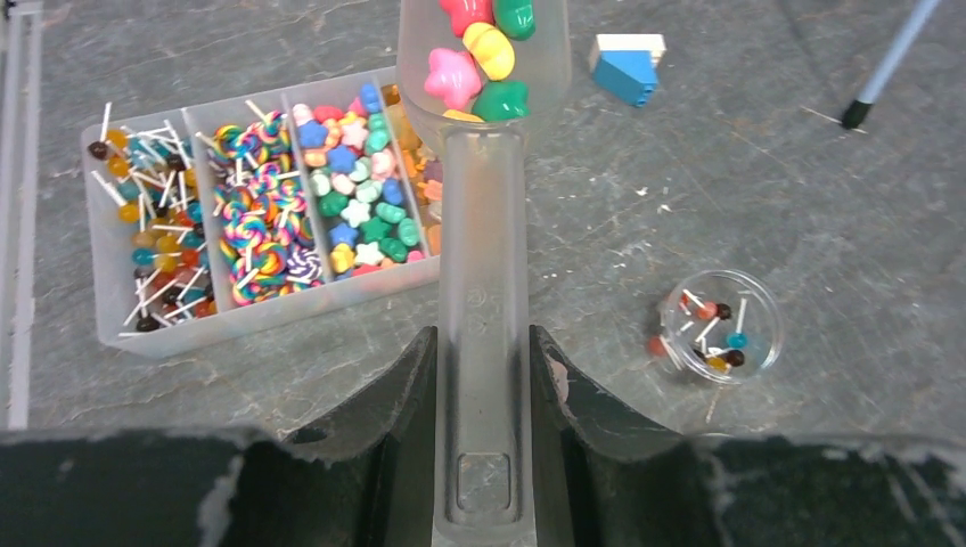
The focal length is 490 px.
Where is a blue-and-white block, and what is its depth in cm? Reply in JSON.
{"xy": [625, 54], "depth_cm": 45.6}
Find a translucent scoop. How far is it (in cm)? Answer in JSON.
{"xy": [484, 495], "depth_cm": 11.9}
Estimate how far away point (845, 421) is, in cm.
39.0
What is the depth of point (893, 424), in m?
0.393
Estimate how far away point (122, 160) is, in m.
0.364
